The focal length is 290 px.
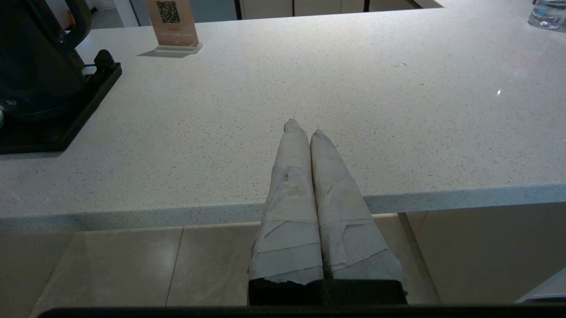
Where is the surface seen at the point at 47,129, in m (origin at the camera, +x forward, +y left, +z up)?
(0.442, 0.368, 0.051)

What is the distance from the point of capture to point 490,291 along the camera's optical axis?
778mm

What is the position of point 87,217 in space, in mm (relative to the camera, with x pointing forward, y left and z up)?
(345, 237, -67)

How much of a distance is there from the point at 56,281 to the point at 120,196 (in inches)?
46.03

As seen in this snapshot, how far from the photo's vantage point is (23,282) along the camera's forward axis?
1074mm

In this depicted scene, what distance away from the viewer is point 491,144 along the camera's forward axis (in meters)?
0.397

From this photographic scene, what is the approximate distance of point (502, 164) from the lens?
370 millimetres

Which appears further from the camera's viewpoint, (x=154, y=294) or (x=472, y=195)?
(x=154, y=294)

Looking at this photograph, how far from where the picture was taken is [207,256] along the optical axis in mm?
1210

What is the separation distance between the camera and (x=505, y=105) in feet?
1.500

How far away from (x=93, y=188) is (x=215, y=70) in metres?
0.317

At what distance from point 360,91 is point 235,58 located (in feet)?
0.902

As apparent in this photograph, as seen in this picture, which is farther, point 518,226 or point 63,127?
point 518,226

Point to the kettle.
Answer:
(35, 58)

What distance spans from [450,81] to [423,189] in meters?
0.274

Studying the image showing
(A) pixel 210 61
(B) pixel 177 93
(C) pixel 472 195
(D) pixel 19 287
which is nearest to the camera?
(C) pixel 472 195

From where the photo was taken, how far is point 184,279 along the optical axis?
1.151m

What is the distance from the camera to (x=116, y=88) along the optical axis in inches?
21.18
